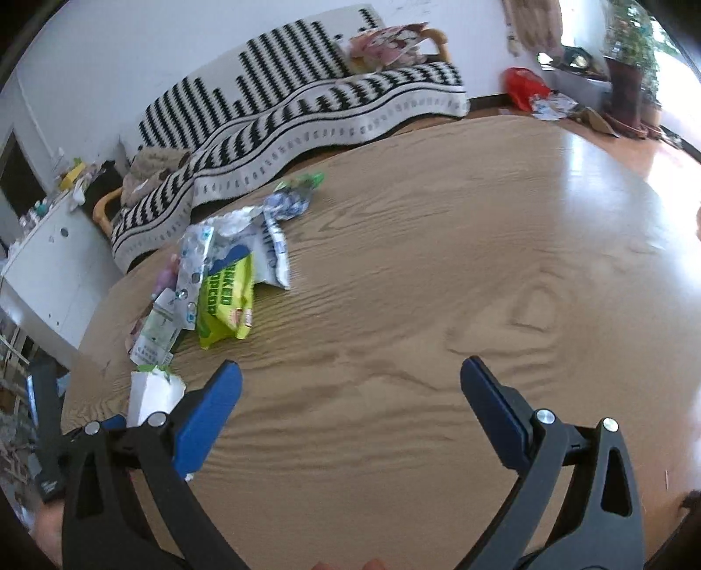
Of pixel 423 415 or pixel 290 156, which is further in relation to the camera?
pixel 290 156

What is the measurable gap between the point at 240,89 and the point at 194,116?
28.3 cm

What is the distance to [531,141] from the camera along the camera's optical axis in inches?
12.01

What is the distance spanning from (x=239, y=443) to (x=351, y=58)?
1485 millimetres

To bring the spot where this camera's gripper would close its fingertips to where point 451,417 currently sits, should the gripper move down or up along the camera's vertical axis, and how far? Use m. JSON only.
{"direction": "down", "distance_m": 0.043}

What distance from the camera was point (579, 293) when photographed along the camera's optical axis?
156 millimetres

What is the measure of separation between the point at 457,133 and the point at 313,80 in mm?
1088

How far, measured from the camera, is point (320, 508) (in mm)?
128

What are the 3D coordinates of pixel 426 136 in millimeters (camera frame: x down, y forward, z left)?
(-253, 389, -125)

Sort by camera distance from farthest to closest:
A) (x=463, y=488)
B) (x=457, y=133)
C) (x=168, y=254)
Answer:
(x=168, y=254) > (x=457, y=133) > (x=463, y=488)

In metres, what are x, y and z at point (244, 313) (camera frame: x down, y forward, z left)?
(0.022, 0.215, 0.092)

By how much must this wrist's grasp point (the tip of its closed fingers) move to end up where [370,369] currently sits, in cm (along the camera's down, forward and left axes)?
(2.1, 5.3, -1.2)

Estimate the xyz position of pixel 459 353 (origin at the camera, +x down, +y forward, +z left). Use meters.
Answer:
(0.044, 0.168, -0.073)

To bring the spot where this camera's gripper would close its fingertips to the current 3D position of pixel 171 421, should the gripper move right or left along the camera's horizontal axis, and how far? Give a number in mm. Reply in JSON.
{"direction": "left", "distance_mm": 59}

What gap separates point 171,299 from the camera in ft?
0.908

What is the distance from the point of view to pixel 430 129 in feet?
1.325

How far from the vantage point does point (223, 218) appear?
266mm

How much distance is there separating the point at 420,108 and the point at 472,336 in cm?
94.5

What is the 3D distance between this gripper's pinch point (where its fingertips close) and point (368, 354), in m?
0.063

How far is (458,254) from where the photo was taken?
220mm

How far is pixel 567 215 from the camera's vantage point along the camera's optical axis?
0.666 ft

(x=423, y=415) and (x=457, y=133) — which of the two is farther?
(x=457, y=133)

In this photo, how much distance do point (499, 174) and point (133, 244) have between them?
126.0cm

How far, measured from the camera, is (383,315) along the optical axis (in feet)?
0.679

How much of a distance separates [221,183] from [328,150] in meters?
0.393

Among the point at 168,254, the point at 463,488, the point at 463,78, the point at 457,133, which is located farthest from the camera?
the point at 463,78

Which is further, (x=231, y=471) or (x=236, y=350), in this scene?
(x=236, y=350)
